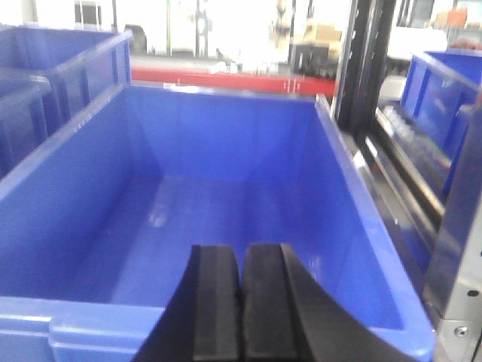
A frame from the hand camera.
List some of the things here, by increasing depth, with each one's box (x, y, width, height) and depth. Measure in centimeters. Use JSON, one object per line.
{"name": "blue plastic bin", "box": [0, 86, 434, 276], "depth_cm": 55.4}
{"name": "blue plastic bin", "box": [0, 75, 50, 104], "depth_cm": 56.7}
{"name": "blue plastic bin", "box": [0, 26, 131, 108], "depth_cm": 73.6}
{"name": "blue plastic bin", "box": [401, 50, 81, 110], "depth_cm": 89.6}

